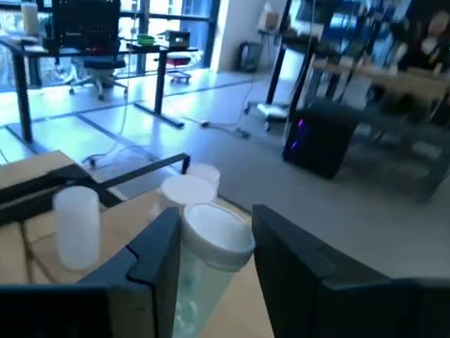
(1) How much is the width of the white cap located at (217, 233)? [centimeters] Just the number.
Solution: 2.2
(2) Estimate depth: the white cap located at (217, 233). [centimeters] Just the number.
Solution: 9.4
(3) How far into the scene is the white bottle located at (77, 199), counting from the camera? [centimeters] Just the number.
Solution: 23.4
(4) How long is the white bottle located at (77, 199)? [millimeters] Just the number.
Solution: 67
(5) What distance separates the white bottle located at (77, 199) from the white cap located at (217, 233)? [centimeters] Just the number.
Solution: 16.8
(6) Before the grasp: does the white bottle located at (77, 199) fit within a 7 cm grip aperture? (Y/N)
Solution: Y
